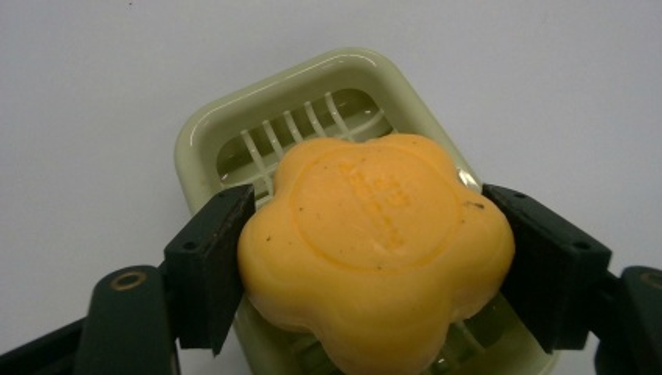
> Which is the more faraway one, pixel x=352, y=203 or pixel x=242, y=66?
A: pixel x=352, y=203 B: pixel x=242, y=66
B: pixel x=242, y=66
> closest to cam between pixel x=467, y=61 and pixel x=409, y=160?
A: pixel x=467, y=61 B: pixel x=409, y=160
B: pixel x=409, y=160
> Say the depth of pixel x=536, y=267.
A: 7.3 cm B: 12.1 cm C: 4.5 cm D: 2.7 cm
A: 7.3 cm
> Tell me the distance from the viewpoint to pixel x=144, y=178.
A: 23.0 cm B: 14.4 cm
B: 14.4 cm
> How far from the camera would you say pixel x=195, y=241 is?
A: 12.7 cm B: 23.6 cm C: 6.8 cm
C: 6.8 cm
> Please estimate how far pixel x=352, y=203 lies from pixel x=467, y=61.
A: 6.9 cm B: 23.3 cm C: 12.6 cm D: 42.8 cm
C: 12.6 cm
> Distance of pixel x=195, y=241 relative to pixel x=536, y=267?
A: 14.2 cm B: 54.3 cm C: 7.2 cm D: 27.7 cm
C: 7.2 cm
